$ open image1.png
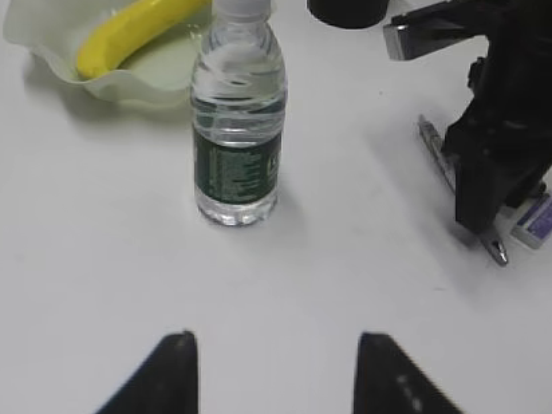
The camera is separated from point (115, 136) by 19.7 inches.
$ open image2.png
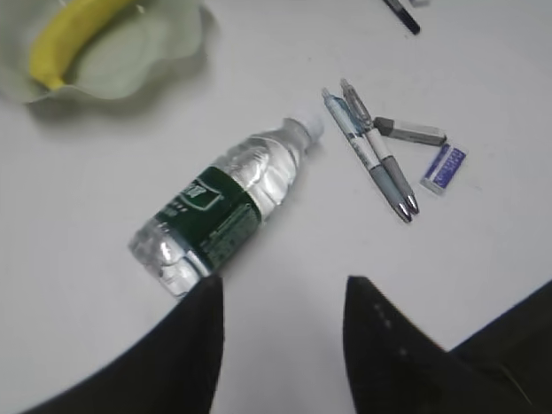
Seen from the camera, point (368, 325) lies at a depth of 3.7 inches.
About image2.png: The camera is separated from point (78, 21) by 15.1 inches.
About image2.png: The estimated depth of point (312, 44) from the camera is 17.6 inches.
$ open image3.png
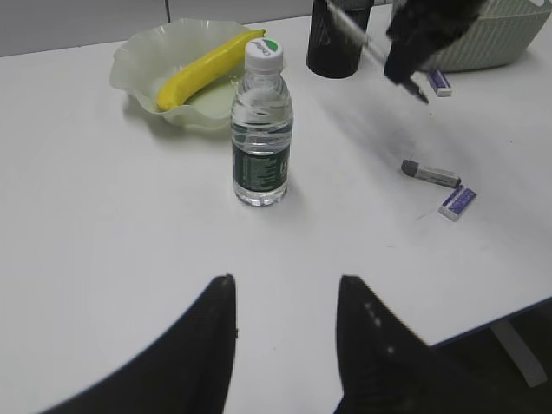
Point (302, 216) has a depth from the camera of 17.6 inches.
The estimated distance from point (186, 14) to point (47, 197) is 14.4 inches.
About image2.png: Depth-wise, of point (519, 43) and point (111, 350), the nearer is point (111, 350).
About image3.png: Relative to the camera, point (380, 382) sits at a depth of 3.0 inches.
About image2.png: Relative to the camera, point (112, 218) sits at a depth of 14.0 inches.
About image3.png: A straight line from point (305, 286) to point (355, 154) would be 7.5 inches long.
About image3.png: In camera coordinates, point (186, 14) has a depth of 25.6 inches.
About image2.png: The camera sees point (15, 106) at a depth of 15.6 inches.
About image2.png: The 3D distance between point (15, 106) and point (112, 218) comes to 5.9 inches.
